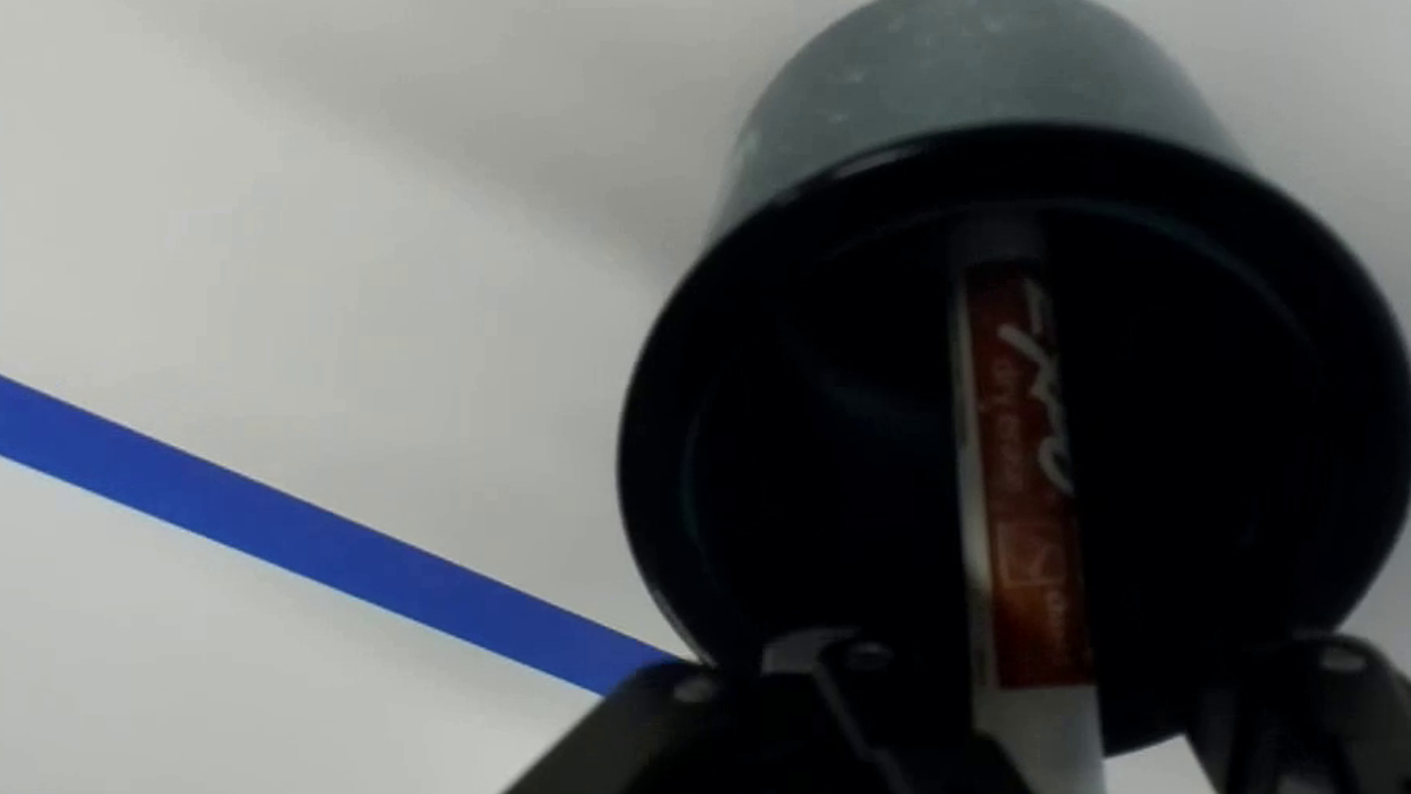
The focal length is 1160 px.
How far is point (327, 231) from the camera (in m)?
0.234
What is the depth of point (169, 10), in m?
0.210
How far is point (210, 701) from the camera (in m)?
0.320
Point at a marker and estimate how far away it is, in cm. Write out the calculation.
Location: (1023, 507)
Opposite edges: (961, 522), (1079, 512)
Apparent size = sqrt((1079 - 961)^2 + (522 - 512)^2) = 118 px
True size ≈ 1.7 cm
Distance from the camera = focal length * true size / apparent size = 1160 * 1.7 / 118 = 16.7 cm
